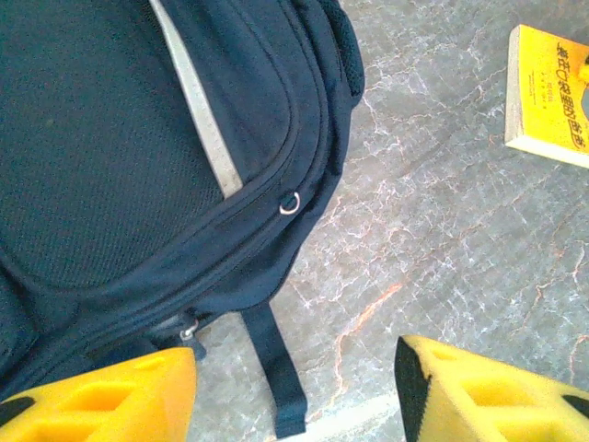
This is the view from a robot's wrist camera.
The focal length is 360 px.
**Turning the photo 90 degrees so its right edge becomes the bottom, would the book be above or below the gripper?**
Below.

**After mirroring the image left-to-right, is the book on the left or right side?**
Left.

